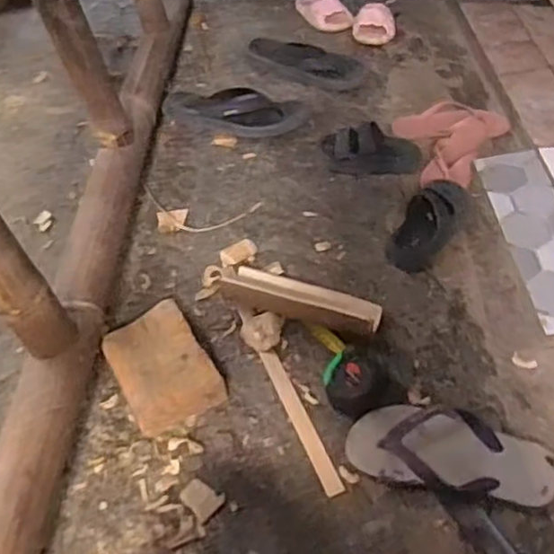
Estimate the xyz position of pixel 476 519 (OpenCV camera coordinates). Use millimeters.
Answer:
(239, 279, 829)

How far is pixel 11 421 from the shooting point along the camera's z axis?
835mm

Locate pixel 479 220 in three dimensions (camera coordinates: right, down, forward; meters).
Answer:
(0.338, -0.094, 1.085)

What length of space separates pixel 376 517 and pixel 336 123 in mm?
728

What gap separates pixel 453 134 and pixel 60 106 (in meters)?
0.798

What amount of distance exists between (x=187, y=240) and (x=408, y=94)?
556mm

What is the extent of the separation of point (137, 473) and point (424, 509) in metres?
0.349

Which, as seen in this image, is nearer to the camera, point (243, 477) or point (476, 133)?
point (243, 477)

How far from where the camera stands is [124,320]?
103.2 cm

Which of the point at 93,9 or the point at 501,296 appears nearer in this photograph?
the point at 501,296

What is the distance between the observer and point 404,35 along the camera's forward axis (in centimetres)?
149.0

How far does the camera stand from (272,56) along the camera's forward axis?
54.44 inches

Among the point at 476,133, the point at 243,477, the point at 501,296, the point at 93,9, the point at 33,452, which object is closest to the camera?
the point at 33,452

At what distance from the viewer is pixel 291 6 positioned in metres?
1.568

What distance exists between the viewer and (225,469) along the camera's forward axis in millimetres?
899

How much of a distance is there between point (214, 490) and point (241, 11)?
3.717 ft

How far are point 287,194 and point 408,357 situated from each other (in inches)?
14.63

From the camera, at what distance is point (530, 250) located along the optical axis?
1034mm

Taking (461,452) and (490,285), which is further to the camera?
(490,285)

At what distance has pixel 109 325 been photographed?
1.025 metres

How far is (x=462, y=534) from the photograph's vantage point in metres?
0.826

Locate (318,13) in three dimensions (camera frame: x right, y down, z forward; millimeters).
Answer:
(96, -619, 1499)

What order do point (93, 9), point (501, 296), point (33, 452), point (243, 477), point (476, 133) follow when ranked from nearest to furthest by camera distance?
point (33, 452) → point (243, 477) → point (501, 296) → point (476, 133) → point (93, 9)
